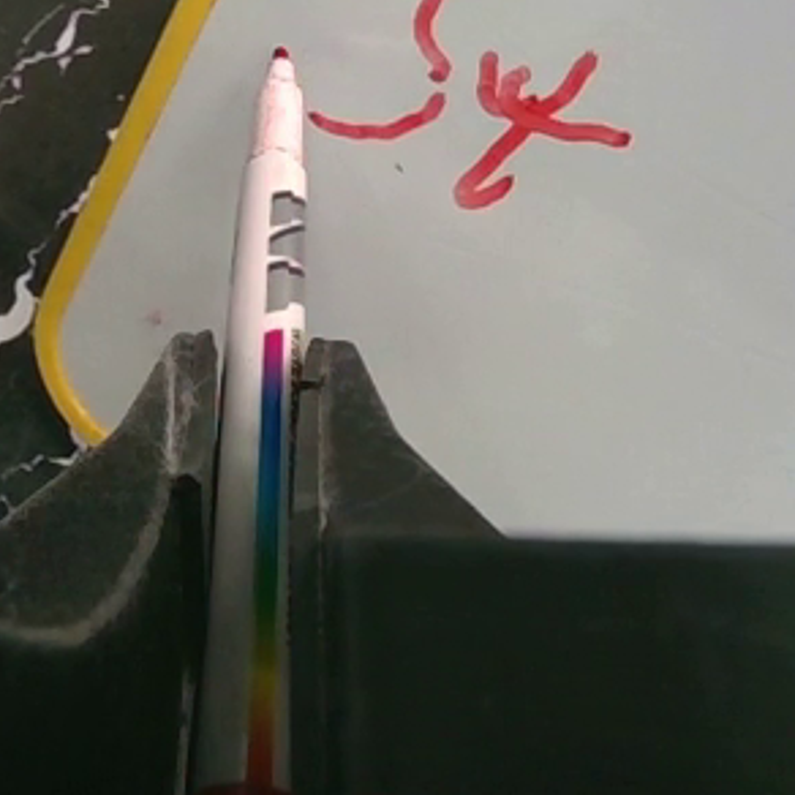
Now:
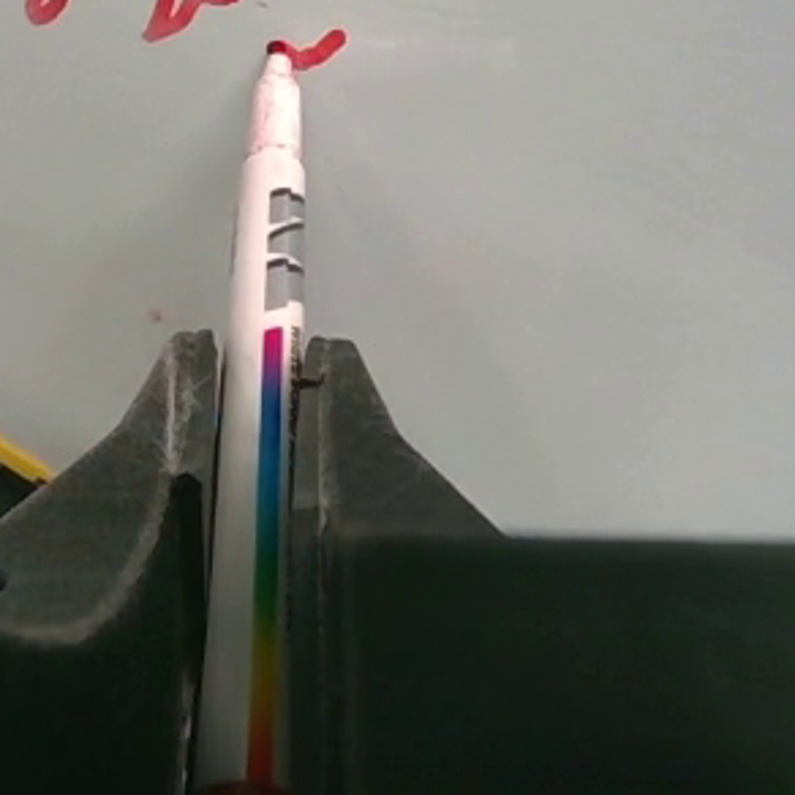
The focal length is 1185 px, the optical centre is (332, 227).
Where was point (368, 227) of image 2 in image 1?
out of view
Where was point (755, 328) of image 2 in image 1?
out of view
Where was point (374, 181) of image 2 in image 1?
out of view
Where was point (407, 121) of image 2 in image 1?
out of view
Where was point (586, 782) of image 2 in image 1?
on the gripper
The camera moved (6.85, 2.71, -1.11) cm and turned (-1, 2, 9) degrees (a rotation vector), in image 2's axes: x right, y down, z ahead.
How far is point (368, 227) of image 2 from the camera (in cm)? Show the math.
Same point in image 1: out of view, so can't triangulate
Depth: about 20.7 cm
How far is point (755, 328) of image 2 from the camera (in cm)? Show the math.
Same point in image 1: out of view, so can't triangulate
Depth: about 18.9 cm
